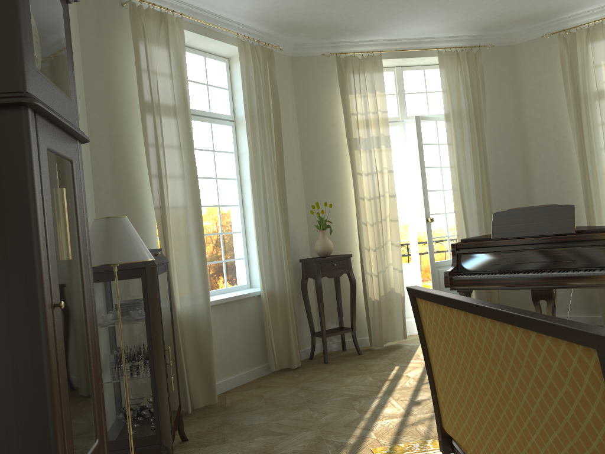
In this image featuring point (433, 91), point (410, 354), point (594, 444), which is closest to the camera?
point (594, 444)

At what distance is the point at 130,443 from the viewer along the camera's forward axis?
254 centimetres

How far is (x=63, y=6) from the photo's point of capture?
6.23 feet

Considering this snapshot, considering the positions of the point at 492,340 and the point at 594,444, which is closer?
the point at 594,444

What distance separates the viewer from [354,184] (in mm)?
6064

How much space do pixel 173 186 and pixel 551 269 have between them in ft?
11.0

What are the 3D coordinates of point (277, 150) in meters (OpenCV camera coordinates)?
(-0.26, -0.81, 5.58)

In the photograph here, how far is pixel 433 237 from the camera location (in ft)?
21.0

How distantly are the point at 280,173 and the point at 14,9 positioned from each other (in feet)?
13.7

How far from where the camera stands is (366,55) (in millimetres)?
6306

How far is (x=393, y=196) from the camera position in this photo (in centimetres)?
611

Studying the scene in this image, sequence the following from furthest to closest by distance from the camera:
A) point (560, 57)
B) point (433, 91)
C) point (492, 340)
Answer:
point (433, 91) → point (560, 57) → point (492, 340)

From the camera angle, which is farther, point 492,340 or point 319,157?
point 319,157

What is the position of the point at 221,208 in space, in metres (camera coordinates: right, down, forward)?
(-0.85, -0.20, 5.51)

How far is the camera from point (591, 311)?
6.16 metres

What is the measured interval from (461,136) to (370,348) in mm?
2718

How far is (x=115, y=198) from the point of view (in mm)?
4167

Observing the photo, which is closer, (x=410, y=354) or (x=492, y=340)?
(x=492, y=340)

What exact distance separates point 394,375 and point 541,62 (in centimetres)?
421

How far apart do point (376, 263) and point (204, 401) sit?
100 inches

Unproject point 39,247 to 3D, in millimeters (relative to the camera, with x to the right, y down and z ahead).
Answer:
(-726, 58, 1449)

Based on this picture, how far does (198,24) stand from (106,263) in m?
3.41

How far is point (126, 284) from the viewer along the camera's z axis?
3.08m
